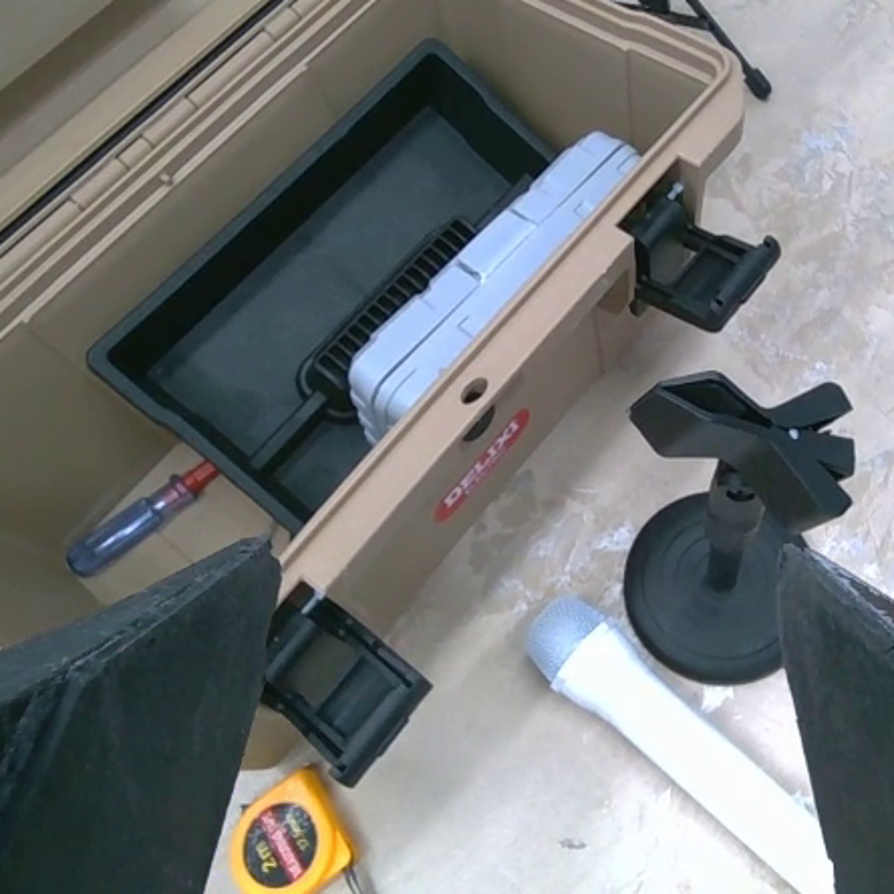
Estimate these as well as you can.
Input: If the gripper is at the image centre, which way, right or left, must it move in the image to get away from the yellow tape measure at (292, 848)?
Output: right
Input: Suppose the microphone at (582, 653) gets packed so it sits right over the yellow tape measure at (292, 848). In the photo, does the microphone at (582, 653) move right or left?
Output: left
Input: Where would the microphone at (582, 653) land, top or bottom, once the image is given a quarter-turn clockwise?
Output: bottom
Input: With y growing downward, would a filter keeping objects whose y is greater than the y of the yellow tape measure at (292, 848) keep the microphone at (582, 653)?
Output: no
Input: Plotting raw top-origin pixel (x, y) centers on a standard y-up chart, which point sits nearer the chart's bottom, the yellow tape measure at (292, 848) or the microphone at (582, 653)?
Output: the microphone
